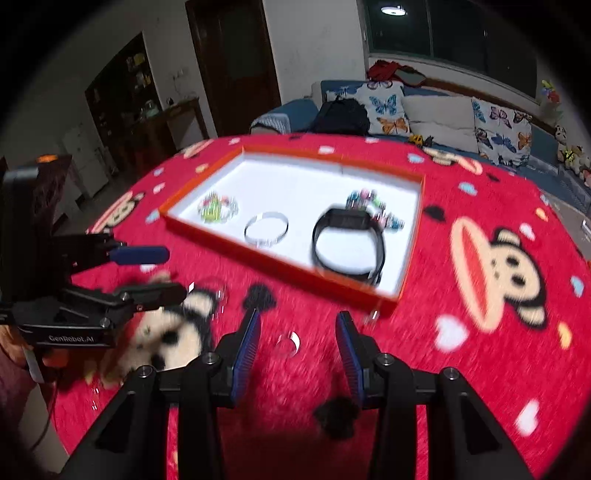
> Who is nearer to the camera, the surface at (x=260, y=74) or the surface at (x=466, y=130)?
surface at (x=466, y=130)
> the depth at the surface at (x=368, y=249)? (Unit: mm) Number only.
206
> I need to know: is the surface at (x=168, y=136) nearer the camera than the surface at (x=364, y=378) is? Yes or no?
No
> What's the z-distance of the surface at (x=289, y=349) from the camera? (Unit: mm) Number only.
154
